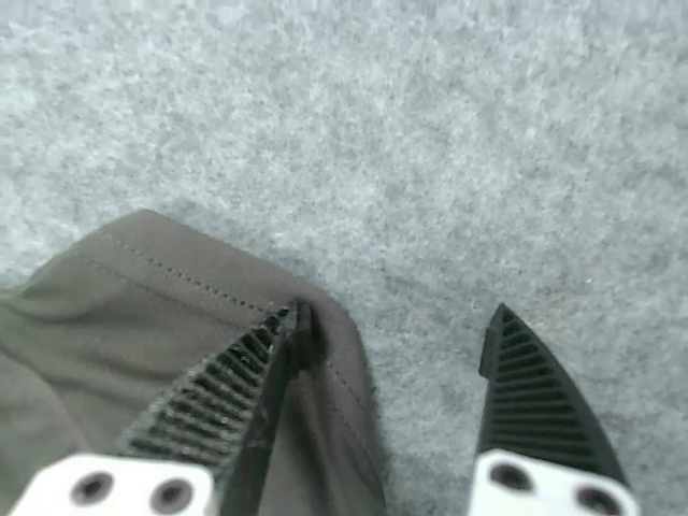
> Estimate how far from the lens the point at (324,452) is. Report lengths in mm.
127 millimetres
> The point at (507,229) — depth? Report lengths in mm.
118 millimetres
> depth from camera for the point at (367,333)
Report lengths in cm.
12.4 centimetres
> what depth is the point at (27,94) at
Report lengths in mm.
122 millimetres
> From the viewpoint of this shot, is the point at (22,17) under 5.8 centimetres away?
No
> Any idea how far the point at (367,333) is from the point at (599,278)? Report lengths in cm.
5.8 centimetres
